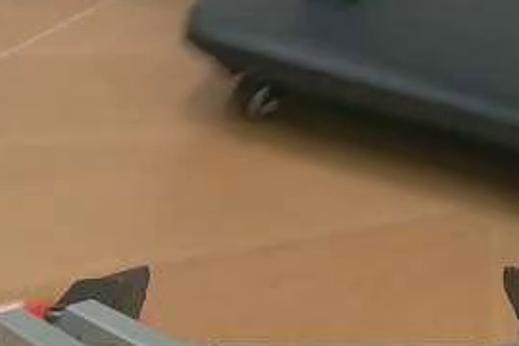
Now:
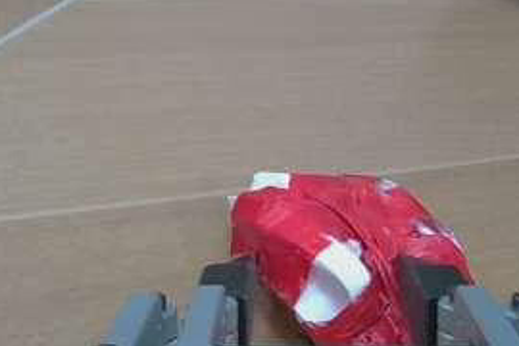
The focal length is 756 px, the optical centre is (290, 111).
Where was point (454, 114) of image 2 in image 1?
[150, 222]
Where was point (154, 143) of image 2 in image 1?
out of view
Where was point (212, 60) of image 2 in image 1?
out of view
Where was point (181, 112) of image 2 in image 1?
out of view
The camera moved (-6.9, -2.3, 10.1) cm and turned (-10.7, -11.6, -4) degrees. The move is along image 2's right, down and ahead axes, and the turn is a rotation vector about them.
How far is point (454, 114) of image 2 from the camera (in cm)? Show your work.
Match in image 1: (150, 222)
Lens distortion: small
With the camera's turn undone = (150, 222) rotated by (10.7, 11.6, 4) degrees = (303, 75)
Shift in x = 303 - 454 = -151 px
Pixels from centre = 303 - 290 = 13 px
Depth = (focal length · move right - pixels from centre · move ahead) / shift = (756 · (-6.9) - 13 · 10.1) / (-151) = (-5216.4 - 131.3) / (-151) = -5347.7 / (-151) = 35.4 cm
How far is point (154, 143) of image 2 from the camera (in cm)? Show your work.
Match in image 1: out of view, so can't triangulate
Depth ≈ 29.7 cm
